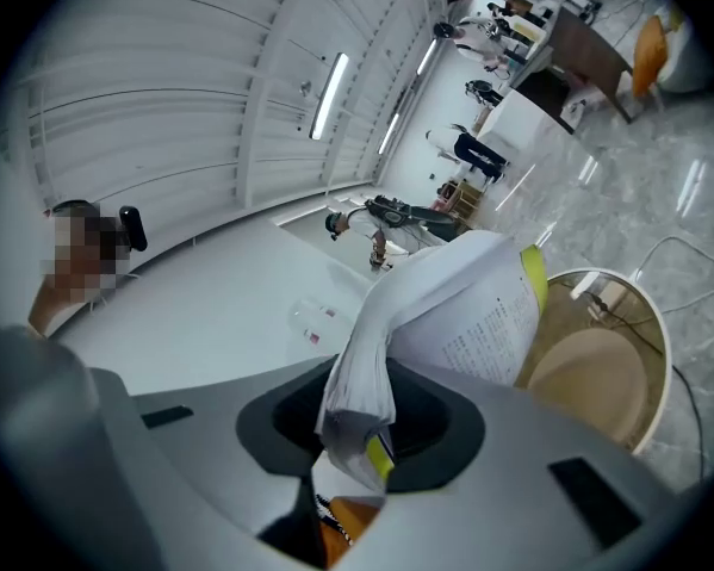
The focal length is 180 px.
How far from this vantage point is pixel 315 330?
1.138 meters

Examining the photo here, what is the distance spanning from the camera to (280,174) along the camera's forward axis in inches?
94.38

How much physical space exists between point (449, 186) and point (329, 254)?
112.84 inches

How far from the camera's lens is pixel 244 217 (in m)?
2.188

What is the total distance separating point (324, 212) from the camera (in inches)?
138.49

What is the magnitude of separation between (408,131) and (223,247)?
5.639 meters

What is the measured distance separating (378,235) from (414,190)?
4.739 metres

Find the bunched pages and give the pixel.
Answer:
[359, 389]

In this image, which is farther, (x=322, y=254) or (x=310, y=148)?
(x=310, y=148)

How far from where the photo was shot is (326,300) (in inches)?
66.51

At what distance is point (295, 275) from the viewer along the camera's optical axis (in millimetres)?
1782

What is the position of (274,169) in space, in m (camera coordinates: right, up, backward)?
(-1.232, 1.688, -2.232)

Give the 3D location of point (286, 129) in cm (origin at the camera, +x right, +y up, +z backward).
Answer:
(-99.0, 212.5, -188.2)

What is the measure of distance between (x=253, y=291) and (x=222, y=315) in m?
0.340

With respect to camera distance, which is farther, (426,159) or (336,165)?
(426,159)

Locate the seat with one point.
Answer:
[589,379]

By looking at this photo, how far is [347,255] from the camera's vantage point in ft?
8.821

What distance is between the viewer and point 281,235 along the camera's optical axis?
2173mm
